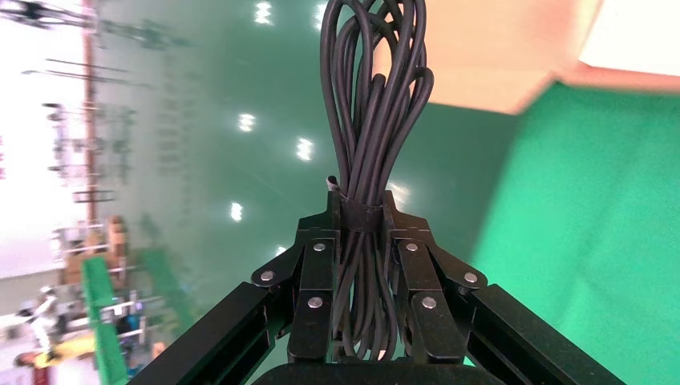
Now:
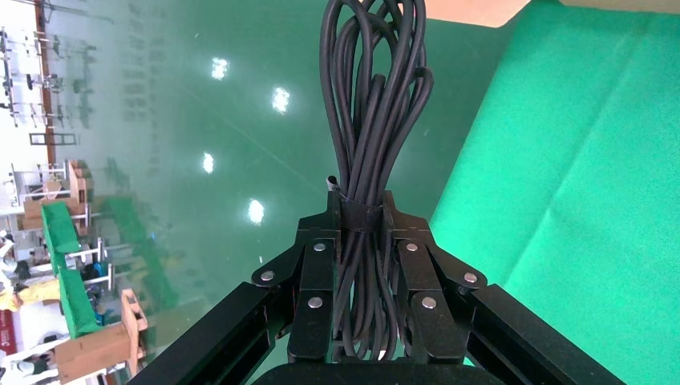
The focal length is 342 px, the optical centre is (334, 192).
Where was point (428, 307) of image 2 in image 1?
on the gripper
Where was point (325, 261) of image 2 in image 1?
on the gripper
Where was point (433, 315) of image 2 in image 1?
on the gripper
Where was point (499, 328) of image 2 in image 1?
on the gripper
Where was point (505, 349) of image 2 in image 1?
on the gripper
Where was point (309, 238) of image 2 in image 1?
on the gripper
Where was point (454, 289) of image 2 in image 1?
on the gripper
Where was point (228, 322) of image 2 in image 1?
on the gripper
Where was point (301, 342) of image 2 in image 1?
on the gripper
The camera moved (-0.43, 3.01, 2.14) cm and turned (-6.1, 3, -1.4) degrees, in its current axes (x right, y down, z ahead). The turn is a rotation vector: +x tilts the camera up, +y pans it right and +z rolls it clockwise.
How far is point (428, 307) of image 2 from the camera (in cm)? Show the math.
Match in image 1: it moves with the camera, so can't triangulate
Depth ~ 9.3 cm
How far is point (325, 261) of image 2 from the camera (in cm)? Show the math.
Match in image 1: it moves with the camera, so can't triangulate
Depth ~ 11.2 cm
